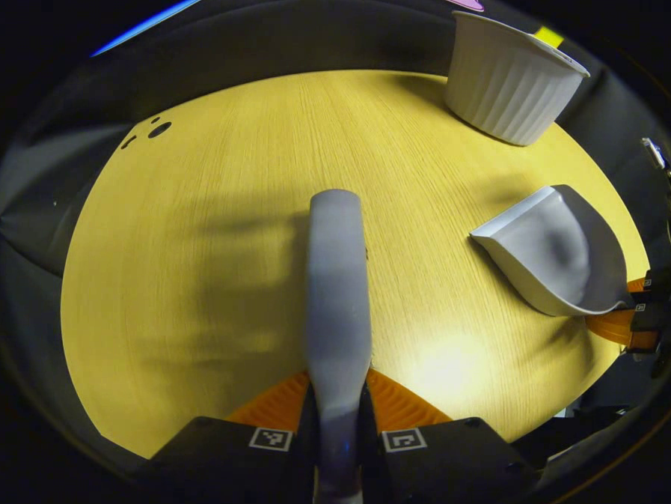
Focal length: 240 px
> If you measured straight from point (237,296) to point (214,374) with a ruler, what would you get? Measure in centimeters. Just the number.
7.6
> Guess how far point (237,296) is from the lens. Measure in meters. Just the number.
0.172
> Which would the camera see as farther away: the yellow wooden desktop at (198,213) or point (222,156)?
point (222,156)
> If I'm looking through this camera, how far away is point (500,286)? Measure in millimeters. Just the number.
172
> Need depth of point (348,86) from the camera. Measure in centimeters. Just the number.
30.5
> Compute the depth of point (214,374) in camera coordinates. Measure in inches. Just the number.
5.7
